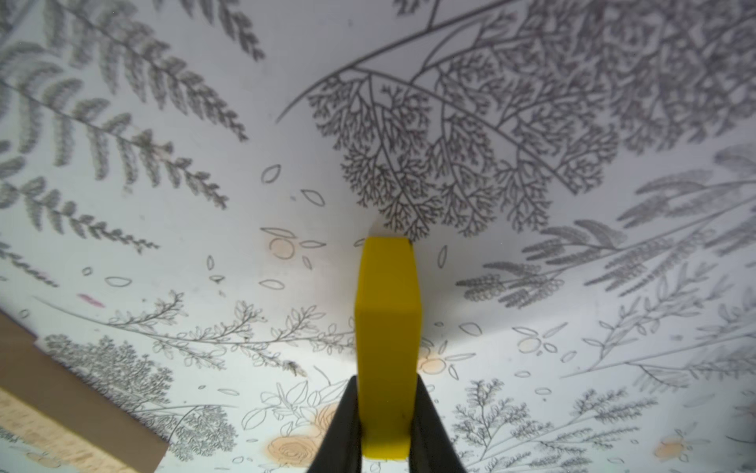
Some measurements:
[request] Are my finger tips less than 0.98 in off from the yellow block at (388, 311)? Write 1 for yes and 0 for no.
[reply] 0
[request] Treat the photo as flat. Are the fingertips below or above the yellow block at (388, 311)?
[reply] below
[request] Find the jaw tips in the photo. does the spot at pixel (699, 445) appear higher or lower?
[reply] lower
